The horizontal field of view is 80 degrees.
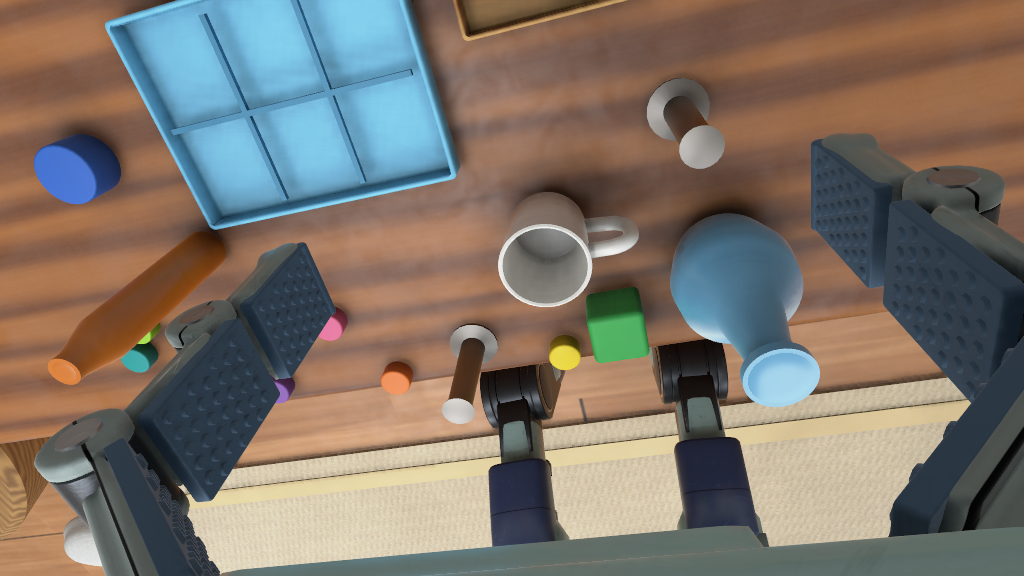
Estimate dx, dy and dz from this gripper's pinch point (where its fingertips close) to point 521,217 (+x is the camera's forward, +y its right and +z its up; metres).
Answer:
(0.268, -0.003, 0.036)

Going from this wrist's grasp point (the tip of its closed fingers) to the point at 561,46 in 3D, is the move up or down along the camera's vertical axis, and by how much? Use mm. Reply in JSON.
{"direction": "up", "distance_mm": 152}

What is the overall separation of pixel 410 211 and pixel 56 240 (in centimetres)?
32.1

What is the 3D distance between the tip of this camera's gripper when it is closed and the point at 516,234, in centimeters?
24.7

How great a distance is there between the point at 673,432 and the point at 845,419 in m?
0.405

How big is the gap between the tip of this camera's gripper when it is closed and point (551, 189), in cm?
31.1

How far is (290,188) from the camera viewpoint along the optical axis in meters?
0.485

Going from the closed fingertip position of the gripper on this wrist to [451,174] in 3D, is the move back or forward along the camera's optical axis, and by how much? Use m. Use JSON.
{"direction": "forward", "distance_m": 0.281}

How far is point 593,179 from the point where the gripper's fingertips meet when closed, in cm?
31.0

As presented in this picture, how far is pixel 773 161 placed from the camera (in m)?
0.449

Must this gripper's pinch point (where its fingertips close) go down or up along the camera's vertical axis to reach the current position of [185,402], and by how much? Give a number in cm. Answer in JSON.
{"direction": "down", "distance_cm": 3.8}

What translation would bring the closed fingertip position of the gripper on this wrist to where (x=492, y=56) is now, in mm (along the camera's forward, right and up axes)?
(258, -24, 148)

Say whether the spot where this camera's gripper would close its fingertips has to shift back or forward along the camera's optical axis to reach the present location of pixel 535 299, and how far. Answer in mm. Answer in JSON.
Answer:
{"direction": "forward", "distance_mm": 276}

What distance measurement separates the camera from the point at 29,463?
154.0 cm

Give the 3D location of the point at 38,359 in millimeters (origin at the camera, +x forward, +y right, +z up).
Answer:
(605, -472, -71)

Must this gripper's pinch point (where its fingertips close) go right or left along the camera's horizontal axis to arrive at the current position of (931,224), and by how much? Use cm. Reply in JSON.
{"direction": "right", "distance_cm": 6.3}

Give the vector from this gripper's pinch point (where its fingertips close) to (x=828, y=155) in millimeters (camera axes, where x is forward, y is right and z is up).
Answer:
(-28, 64, 16)

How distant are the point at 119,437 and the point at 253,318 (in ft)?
0.146

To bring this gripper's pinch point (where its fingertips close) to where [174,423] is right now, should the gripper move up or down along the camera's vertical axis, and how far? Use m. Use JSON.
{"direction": "down", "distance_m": 0.042}

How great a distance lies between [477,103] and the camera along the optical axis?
445 mm
